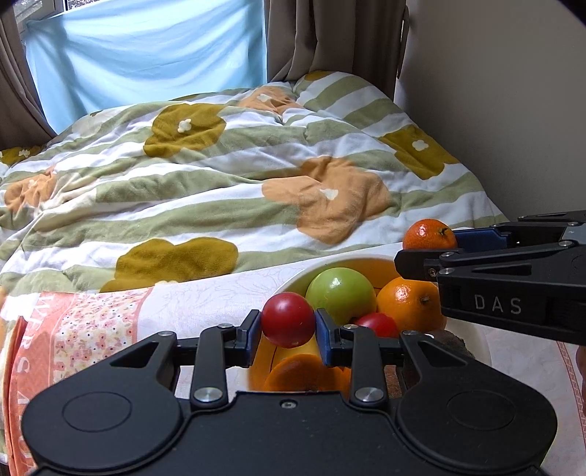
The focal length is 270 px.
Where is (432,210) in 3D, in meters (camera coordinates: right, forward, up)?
(0.322, 0.548, 0.098)

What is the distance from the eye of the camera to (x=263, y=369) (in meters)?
0.179

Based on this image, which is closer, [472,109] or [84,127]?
[472,109]

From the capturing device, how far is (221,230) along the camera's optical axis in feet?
1.692

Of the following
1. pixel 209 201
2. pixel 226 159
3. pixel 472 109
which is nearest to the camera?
pixel 209 201

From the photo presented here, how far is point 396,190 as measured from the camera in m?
0.595

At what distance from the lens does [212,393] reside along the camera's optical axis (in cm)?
6.2

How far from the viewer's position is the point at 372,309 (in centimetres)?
18.6

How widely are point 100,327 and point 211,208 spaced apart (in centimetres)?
36.1

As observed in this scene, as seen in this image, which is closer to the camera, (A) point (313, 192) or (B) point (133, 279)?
(B) point (133, 279)

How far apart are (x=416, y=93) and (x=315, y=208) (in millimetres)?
900

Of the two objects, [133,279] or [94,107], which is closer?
[133,279]

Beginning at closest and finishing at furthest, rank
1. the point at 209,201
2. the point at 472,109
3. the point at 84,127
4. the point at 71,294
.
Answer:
the point at 71,294 < the point at 209,201 < the point at 472,109 < the point at 84,127

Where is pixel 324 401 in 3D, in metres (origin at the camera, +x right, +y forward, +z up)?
(0.009, 0.061, -0.037)

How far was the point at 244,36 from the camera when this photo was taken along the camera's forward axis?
938 mm

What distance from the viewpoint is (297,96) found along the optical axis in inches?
36.40

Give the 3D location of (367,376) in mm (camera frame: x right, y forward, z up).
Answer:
(22, 69, -35)

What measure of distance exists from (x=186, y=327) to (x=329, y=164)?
1.779 ft

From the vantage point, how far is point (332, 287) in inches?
7.31

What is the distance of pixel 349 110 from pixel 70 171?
93.5 centimetres

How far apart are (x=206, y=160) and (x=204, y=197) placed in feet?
0.489

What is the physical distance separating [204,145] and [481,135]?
0.903 meters

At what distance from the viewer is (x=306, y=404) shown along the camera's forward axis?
0.060 meters
